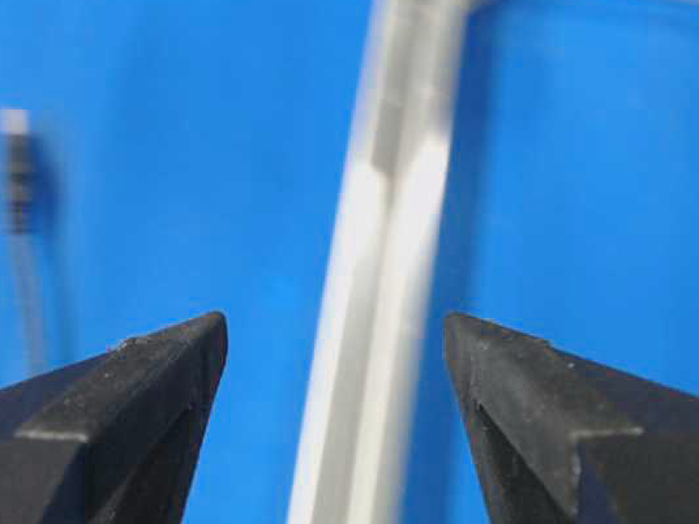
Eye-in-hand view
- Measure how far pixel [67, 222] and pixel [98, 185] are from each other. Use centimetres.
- About 2 centimetres
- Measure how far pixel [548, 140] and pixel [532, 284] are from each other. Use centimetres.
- About 6 centimetres
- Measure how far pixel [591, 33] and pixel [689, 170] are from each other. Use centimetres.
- About 7 centimetres
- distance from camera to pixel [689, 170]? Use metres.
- About 0.33 metres
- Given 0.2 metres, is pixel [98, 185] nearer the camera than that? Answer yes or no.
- No
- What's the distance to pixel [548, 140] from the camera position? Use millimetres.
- About 334 millimetres
